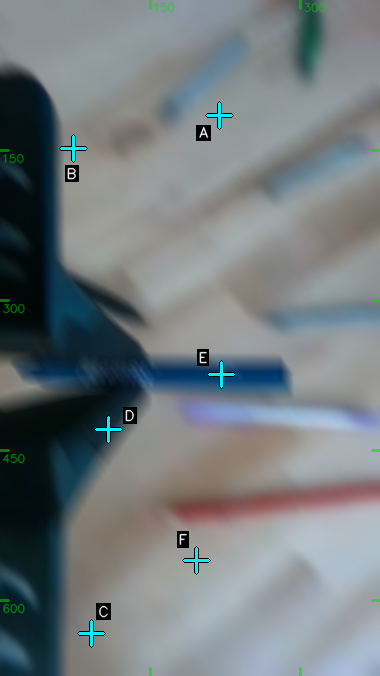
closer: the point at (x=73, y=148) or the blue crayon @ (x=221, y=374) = The blue crayon @ (x=221, y=374).
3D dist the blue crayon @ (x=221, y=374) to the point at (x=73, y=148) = 21.0 cm.
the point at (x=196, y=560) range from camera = 20.7 cm.
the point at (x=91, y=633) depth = 19.8 cm.
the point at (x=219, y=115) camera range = 23.8 cm.
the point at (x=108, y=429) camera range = 7.9 cm.
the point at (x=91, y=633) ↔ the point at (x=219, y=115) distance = 34.1 cm.
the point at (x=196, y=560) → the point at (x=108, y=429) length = 17.2 cm.
